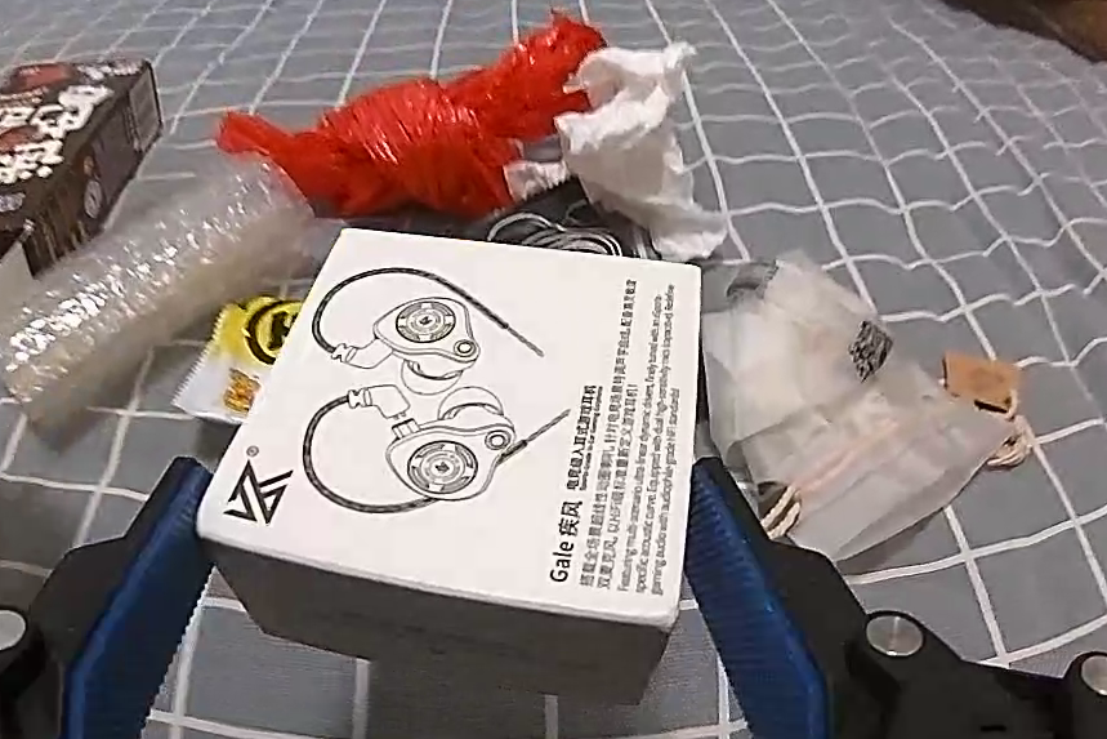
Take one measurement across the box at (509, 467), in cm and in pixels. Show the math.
True size ≈ 6.8 cm
Endpoints: (236, 438), (687, 487)
Size in pixels = sqrt((687 - 236)^2 + (487 - 438)^2) = 454 px
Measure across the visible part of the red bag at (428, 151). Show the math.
True size ≈ 5.8 cm
Endpoints: (407, 80), (448, 213)
Size in pixels = sqrt((448 - 407)^2 + (213 - 80)^2) = 139 px
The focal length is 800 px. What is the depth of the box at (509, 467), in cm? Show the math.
Distance from the camera = focal length * true size / size in pixels = 800 * 6.8 / 454 = 12.0 cm
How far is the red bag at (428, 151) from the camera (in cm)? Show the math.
Distance from the camera = focal length * true size / size in pixels = 800 * 5.8 / 139 = 33.4 cm
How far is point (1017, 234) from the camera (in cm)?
31.7
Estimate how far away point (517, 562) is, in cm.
10.1
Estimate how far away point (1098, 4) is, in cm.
45.5
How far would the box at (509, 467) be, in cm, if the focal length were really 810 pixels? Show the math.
Distance from the camera = focal length * true size / size in pixels = 810 * 6.8 / 454 = 12.1 cm
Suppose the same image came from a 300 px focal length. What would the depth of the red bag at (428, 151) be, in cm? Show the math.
Distance from the camera = focal length * true size / size in pixels = 300 * 5.8 / 139 = 12.5 cm
